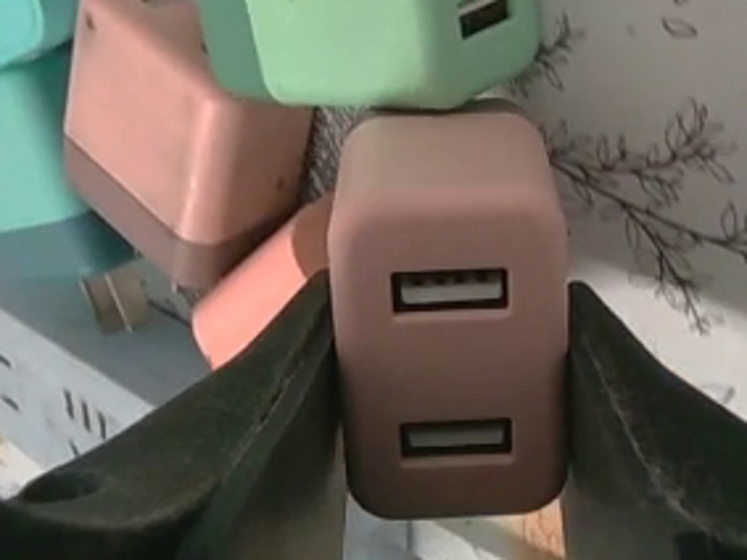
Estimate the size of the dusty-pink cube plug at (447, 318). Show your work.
True size ~ 4.9 cm
Edge pixels: (447, 114), (447, 516)
Apparent size = 516 - 114 = 402 px
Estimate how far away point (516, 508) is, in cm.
12.0
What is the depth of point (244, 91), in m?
0.155
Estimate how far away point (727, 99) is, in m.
0.136
